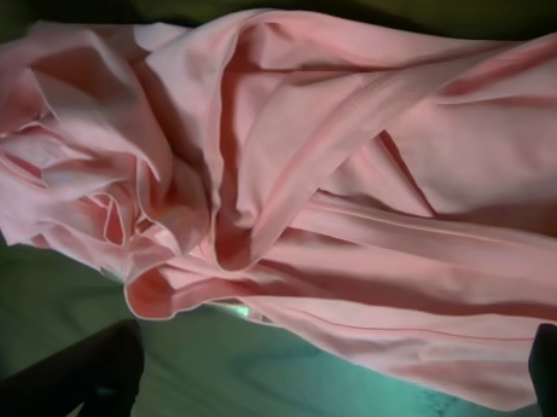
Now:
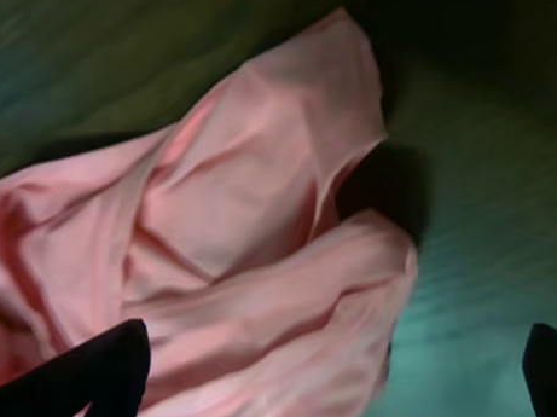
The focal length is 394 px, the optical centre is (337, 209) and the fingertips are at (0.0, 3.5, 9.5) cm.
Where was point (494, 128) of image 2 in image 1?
out of view
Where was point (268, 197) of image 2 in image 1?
[550, 165]
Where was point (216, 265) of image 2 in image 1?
[444, 201]
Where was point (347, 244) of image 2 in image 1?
out of view
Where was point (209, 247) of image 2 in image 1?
[450, 180]
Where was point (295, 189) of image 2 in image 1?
out of view
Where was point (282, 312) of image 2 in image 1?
[524, 284]
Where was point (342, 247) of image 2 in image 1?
out of view
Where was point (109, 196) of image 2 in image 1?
[380, 81]
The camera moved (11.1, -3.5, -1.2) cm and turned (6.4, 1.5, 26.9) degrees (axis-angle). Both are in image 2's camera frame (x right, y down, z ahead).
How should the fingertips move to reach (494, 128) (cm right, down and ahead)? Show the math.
Same point in image 1: out of view, so can't triangulate
Depth by eye ~ 16.5 cm
Right of the camera = (x - centre x) * depth / focal length = (494 - 337) * 16.5 / 394 = 6.6 cm
Down from the camera = (y - centre y) * depth / focal length = (128 - 209) * 16.5 / 394 = -3.4 cm
Offset = (right, down, depth) - fingertips = (6.6, -3.4, 16.5) - (0.0, 3.5, 9.5) = (6.6, -6.9, 7.0) cm
Would the fingertips close on that exact spot? no
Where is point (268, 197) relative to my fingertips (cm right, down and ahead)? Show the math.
Same point in image 1: (550, 165)
Lens distortion: small
Without the rotation = (550, 165) rotated by (-6.4, -1.5, -26.9) degrees = (502, 122)
Disparity in x = 502 - 268 = 234 px
Pixels from centre = 502 - 337 = 165 px
Depth = (focal length * move right - pixels from centre * move ahead) / disparity = (394 * 11.1 - 165 * (-1.2)) / 234 = (4373.4 - (-198)) / 234 = 4571.4 / 234 = 19.5 cm
Right of the camera = (x - centre x) * depth / focal length = (268 - 337) * 19.5 / 394 = -3.4 cm
Down from the camera = (y - centre y) * depth / focal length = (197 - 209) * 19.5 / 394 = -0.6 cm
Offset = (right, down, depth) - fingertips = (-3.4, -0.6, 19.5) - (0.0, 3.5, 9.5) = (-3.4, -4.1, 10.0) cm
Would the fingertips close on that exact spot? no
